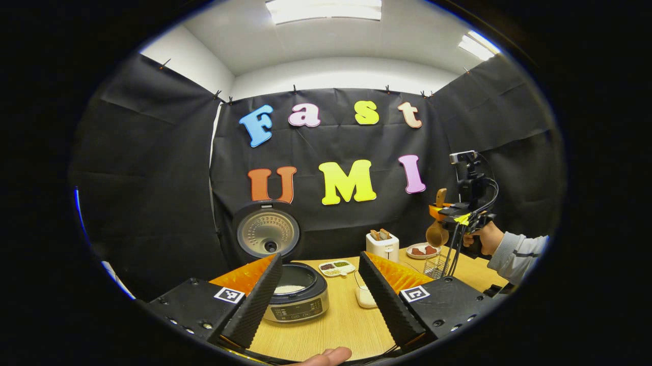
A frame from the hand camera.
Operator: Order the toaster seen at 381,246 and the divided dish seen at 336,267 by distance to the camera: which is closest?
Robot: the toaster
Operator: Looking from the camera, how much further away is point 327,122 than point 348,306 in cm? Round it. Don't use digits.
Robot: sixty-six centimetres
Operator: Does the plate seen at 422,248 sit beyond the 130 centimetres mark from the camera? (yes/no)
Robot: no
Operator: Quick one: how much further out is point 290,132 than the rice cooker seen at 295,295 in cm? Round it. Don't use digits.
Robot: seventy centimetres
Operator: I need the actual distance from the plate seen at 422,248 to the toaster seen at 381,246, not the on-screen one. Give it in cm. Round it. Don't use digits.
Robot: thirty-two centimetres
Operator: what is distance of point 449,147 to the camera
Give it in cm. Round it. Don't use digits.
Robot: ninety-three centimetres
